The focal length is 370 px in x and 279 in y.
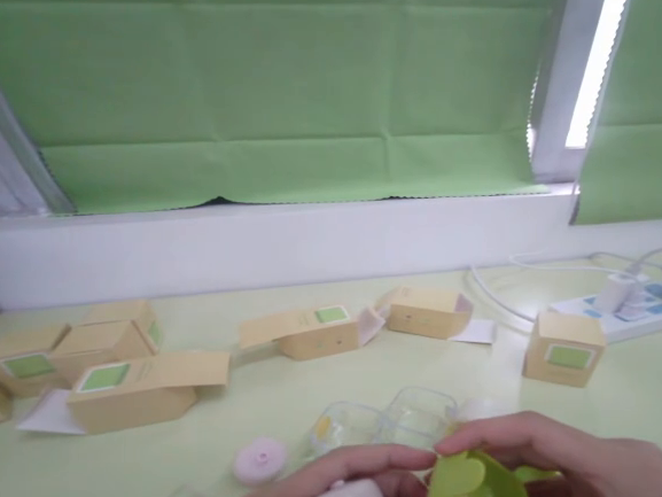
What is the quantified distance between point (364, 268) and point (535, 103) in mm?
418

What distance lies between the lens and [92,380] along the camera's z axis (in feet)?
1.06

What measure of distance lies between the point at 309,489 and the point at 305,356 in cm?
22.7

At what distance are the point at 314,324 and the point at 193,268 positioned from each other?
0.26 metres

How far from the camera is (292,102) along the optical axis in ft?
1.83

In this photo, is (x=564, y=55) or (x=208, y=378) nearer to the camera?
(x=208, y=378)

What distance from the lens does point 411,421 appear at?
0.946 feet

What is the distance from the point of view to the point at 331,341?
1.248 feet

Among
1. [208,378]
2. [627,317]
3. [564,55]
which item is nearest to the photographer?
[208,378]

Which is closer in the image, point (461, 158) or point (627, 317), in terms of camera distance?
point (627, 317)

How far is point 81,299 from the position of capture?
567 mm

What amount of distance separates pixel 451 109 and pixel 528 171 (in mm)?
174

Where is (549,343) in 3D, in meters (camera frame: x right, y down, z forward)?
(0.186, 0.106, 0.290)

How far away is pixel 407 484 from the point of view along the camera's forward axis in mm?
167

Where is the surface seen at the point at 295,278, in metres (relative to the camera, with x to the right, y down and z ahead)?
(-0.050, 0.059, 0.551)

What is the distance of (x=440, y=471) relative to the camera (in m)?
0.15

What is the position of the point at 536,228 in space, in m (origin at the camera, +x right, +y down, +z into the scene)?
(0.306, -0.039, 0.530)

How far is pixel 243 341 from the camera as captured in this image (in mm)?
383

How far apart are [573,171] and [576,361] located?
0.46 m

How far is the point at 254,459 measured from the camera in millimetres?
236

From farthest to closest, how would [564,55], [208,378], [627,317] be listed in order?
[564,55], [627,317], [208,378]

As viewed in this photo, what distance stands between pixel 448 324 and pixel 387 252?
196 millimetres
